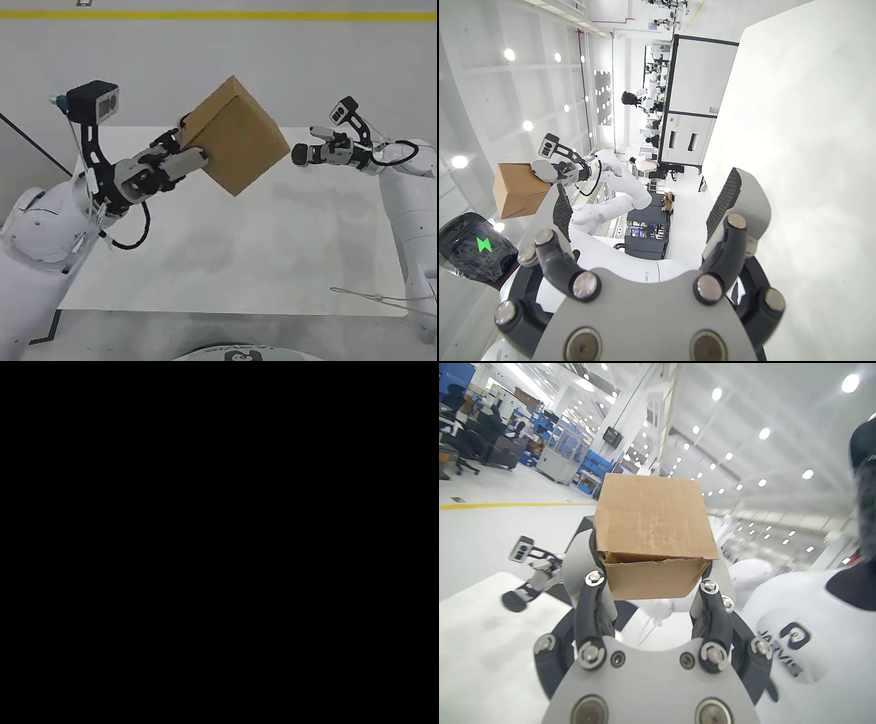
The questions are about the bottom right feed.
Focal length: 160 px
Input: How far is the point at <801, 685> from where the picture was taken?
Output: 0.16m
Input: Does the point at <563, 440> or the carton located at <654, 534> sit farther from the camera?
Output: The point at <563, 440>
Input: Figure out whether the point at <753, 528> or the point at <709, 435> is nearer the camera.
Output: The point at <709, 435>
